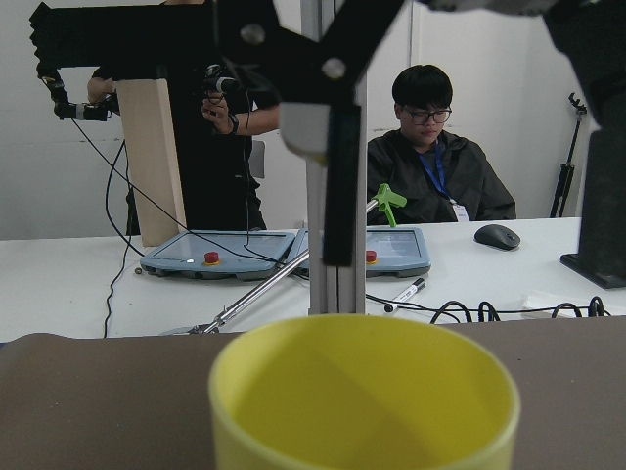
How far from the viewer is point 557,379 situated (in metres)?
0.447

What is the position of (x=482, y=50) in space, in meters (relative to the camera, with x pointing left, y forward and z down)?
(-0.868, 2.332, -0.960)

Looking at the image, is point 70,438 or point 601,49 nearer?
point 601,49

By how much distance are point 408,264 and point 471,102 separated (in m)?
1.817

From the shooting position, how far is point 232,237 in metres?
1.108

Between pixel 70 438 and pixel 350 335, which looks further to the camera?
pixel 70 438

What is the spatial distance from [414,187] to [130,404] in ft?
4.114

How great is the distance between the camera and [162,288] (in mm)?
916

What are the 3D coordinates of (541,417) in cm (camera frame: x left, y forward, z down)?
(-20.1, 39.9, 15.8)

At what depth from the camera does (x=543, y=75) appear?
2394 mm

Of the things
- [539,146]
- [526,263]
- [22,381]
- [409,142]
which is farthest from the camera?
[539,146]

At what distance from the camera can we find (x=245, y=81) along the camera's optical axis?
0.254 meters

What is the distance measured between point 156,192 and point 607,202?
104.7cm

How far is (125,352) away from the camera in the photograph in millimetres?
517

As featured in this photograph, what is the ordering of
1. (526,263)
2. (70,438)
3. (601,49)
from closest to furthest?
(601,49)
(70,438)
(526,263)

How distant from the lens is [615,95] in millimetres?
206

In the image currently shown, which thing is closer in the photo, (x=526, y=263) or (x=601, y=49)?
(x=601, y=49)

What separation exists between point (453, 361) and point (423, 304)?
720 millimetres

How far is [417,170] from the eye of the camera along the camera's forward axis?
62.74 inches

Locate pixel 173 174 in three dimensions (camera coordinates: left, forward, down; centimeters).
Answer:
(34.7, 113.0, -15.6)

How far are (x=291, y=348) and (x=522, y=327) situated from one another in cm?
48.3

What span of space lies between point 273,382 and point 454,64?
2516 millimetres

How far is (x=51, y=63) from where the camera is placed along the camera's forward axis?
3.305 feet
